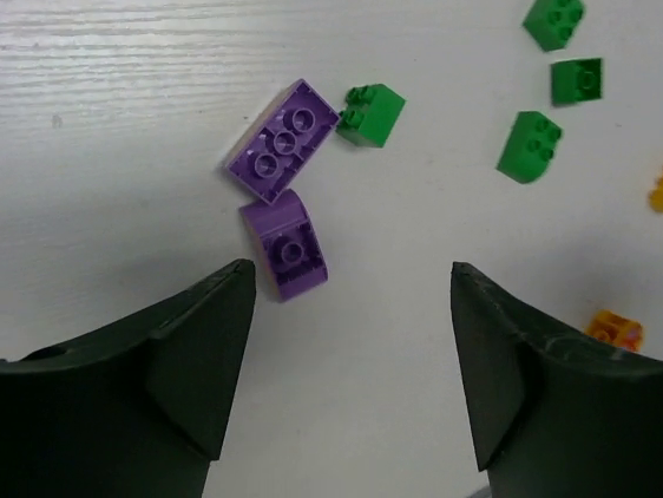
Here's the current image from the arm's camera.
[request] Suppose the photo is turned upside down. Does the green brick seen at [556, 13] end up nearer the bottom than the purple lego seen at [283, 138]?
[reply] yes
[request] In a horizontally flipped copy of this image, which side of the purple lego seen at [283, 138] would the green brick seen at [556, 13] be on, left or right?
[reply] left
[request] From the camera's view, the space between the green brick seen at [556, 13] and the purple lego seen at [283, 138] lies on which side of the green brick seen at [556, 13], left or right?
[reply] left
